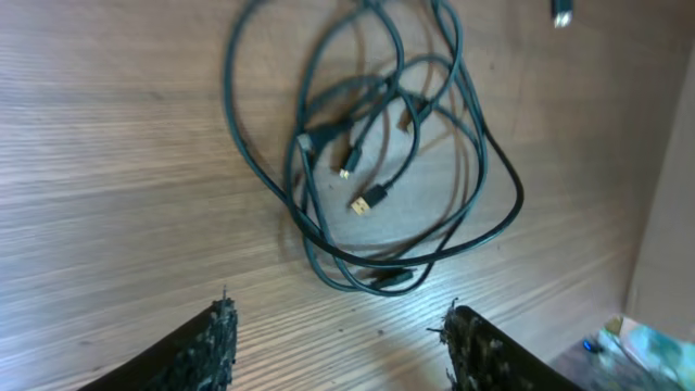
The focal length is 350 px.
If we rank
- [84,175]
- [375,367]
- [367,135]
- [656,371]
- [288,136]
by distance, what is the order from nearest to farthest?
[84,175], [288,136], [367,135], [375,367], [656,371]

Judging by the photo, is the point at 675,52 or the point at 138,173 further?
the point at 675,52

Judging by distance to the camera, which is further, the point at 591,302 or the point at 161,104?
the point at 591,302

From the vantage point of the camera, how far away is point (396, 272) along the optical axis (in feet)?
1.177

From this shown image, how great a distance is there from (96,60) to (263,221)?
146 mm

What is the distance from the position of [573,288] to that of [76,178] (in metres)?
0.691

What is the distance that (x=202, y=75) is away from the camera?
229mm

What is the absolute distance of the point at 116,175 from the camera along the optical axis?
21.7 cm

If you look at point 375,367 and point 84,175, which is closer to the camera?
point 84,175

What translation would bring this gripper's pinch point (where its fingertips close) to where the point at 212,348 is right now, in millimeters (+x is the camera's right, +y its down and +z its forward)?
(-30, 0, -17)

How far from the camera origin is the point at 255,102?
251 millimetres

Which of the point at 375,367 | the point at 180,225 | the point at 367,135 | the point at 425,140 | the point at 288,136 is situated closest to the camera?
the point at 180,225

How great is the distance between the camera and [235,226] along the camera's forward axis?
26.4 centimetres

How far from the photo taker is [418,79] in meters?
0.320

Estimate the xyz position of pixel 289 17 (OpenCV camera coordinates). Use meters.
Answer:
(-0.042, -0.127, 0.249)

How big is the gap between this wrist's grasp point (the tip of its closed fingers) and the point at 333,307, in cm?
24.8

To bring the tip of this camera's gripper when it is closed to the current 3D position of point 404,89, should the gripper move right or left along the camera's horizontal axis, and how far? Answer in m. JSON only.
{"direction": "right", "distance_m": 0.051}

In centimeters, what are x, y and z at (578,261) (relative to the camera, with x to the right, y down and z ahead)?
(38.0, 10.7, 57.8)

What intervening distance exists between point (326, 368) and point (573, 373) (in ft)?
7.453

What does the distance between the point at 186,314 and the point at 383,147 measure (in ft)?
0.691

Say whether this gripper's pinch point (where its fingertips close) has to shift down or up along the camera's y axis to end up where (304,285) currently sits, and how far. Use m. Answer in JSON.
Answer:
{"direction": "down", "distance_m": 0.044}

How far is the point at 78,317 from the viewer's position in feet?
0.738

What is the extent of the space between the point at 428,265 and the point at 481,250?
90 millimetres

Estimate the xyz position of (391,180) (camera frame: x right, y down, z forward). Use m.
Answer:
(0.040, -0.015, 0.327)

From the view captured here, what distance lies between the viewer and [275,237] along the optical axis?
28.4cm

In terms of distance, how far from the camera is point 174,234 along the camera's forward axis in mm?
243

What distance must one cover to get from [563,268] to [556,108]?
10.48 inches
